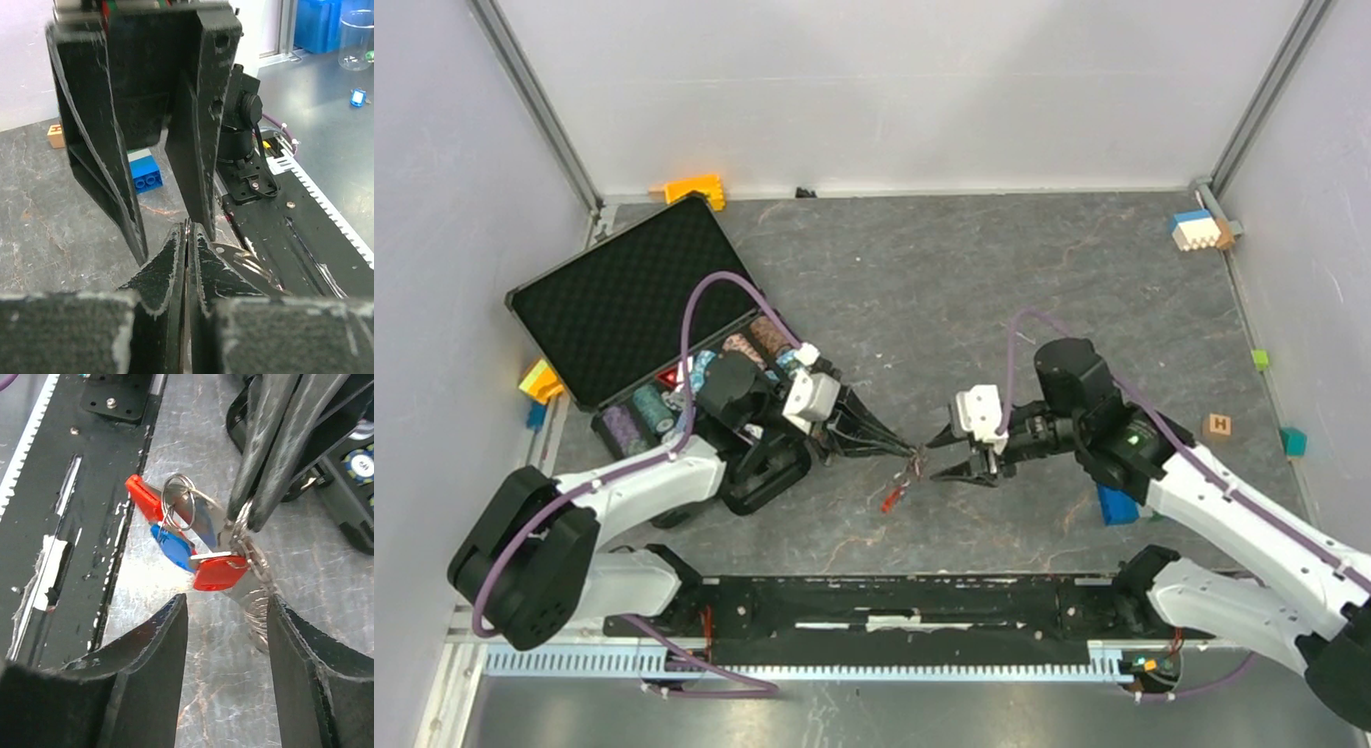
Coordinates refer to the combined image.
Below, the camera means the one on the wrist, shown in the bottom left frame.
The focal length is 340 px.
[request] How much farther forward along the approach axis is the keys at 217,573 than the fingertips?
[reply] Around 0.5 in
